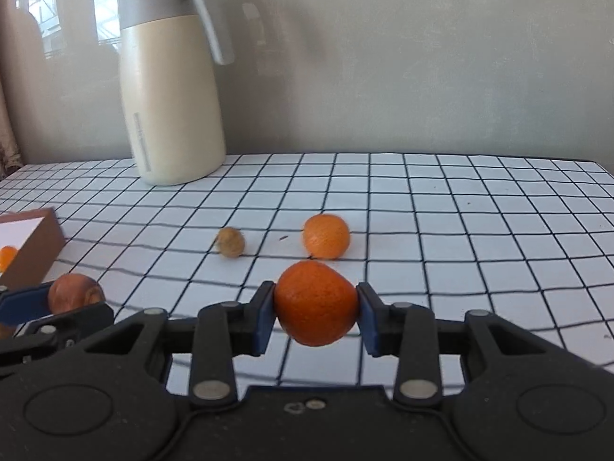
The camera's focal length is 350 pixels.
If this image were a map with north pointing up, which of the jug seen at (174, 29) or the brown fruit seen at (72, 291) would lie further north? The jug.
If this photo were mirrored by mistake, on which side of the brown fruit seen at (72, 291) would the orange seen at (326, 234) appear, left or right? Left.
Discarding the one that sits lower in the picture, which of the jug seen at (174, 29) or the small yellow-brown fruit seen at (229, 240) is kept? The jug.
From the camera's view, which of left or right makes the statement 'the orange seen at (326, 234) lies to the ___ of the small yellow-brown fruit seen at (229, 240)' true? Right.
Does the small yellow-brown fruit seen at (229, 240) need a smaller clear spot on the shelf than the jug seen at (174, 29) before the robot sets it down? Yes.
